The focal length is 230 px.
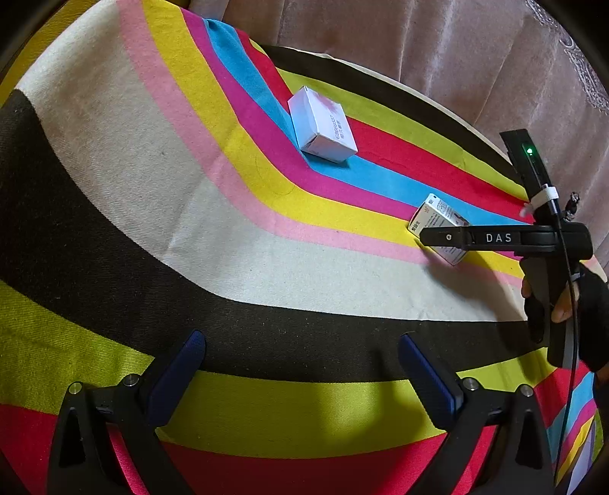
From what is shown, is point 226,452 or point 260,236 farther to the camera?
point 260,236

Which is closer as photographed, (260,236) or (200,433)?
(200,433)

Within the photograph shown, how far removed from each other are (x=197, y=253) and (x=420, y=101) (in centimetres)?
39.8

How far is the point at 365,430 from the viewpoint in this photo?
9.8cm

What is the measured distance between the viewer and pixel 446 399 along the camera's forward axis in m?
0.060

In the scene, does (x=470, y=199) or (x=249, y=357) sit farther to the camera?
(x=470, y=199)

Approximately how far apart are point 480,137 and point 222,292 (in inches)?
20.06

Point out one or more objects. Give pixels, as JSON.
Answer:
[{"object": "pinkish curtain", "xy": [419, 46]}]

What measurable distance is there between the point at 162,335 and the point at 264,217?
4.46 inches

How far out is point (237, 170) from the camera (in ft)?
0.499

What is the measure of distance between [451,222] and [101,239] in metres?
0.266

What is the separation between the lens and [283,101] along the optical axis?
0.234 meters

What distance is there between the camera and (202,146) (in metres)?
0.120

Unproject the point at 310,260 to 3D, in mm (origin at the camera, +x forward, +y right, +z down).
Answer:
(168, 7, 0)

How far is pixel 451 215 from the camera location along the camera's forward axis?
0.664 ft

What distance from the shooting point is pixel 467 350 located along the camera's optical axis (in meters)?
0.144

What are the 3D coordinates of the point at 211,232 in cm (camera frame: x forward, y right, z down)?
(13.0, -5.2, -1.7)

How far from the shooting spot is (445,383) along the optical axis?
0.066 meters
